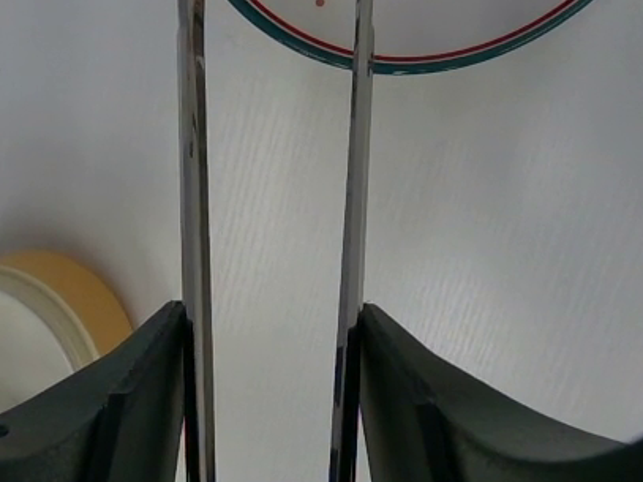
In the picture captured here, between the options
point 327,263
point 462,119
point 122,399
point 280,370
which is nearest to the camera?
point 122,399

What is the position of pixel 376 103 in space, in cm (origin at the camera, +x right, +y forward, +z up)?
(2.4, 27.2, 6.0)

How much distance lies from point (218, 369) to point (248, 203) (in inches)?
3.69

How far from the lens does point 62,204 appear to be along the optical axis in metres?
0.33

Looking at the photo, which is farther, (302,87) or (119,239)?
(119,239)

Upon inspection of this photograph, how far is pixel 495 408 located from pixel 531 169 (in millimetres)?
198

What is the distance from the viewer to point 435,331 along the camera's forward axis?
29.4 centimetres

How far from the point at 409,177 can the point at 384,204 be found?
0.055 ft

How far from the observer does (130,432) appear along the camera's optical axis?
8.7 centimetres

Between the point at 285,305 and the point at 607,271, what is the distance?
0.15m

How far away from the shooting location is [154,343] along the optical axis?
11.0cm

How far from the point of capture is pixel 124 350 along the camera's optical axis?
0.352 ft

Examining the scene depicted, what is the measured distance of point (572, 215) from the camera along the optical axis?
0.27 m

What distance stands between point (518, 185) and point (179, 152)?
0.519 feet

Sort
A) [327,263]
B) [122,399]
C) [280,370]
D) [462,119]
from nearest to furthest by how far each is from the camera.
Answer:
[122,399] → [462,119] → [327,263] → [280,370]

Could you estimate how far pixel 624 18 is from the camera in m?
0.24

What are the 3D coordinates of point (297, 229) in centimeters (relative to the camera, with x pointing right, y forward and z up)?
(-1.2, 29.7, 0.5)

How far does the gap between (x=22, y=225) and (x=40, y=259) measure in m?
0.03

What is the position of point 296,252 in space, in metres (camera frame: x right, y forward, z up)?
(-0.013, 0.300, -0.005)

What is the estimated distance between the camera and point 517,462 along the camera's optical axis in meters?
0.05

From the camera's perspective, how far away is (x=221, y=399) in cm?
33.3

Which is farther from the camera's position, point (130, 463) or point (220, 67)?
point (220, 67)

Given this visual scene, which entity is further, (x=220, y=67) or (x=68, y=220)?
(x=68, y=220)
